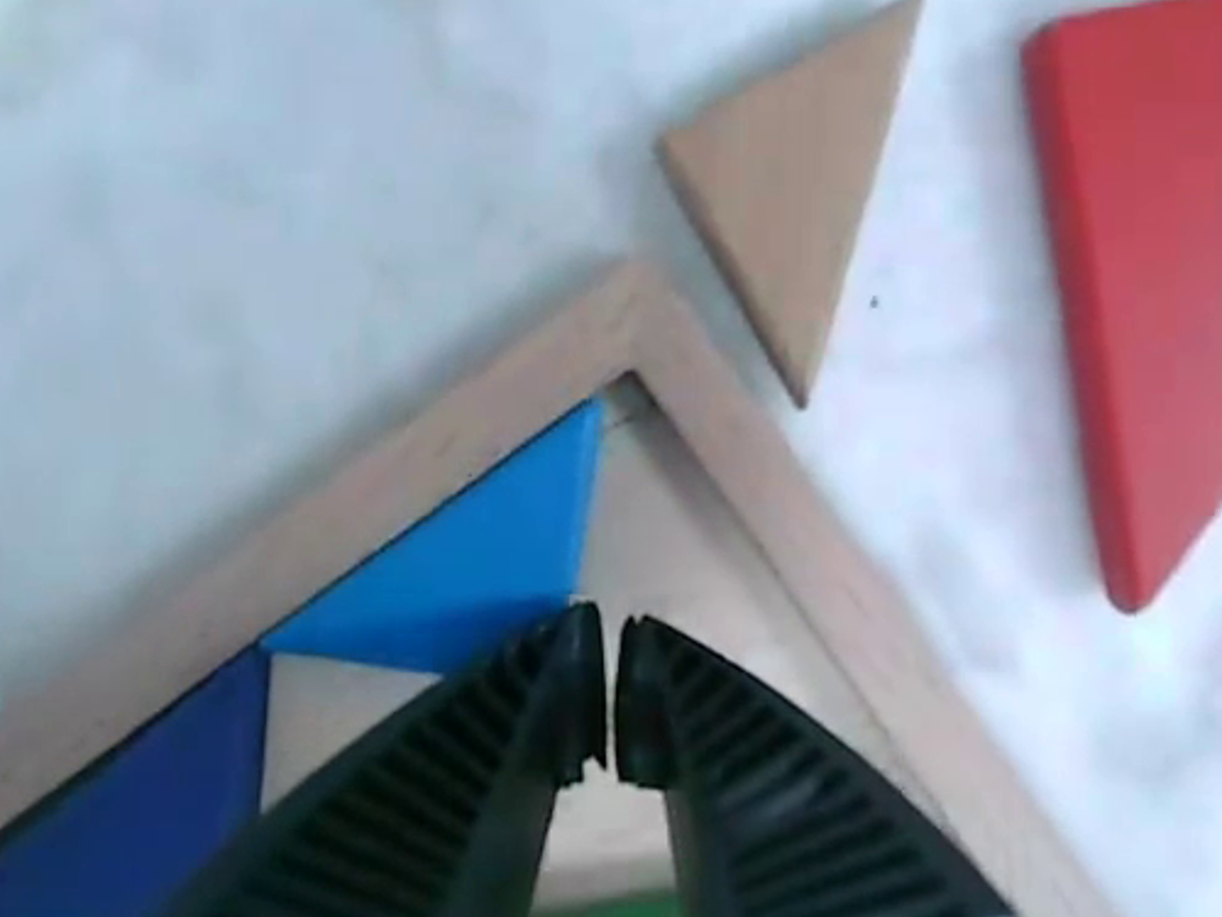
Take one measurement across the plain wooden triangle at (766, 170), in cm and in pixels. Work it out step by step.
Physical size ≈ 2.4 cm
Opposite edges: (658, 139), (867, 200)
Size in pixels = √((867 − 658)² + (200 − 139)²) = 218 px
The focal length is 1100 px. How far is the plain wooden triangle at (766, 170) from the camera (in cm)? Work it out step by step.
Depth = focal length × physical size / size in pixels = 1100 × 2.4 / 218 = 12.1 cm
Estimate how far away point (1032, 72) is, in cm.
12.3
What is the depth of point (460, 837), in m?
0.091
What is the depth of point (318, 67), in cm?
11.9
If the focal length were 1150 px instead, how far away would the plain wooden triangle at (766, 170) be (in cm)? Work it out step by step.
Depth = focal length × physical size / size in pixels = 1150 × 2.4 / 218 = 12.7 cm
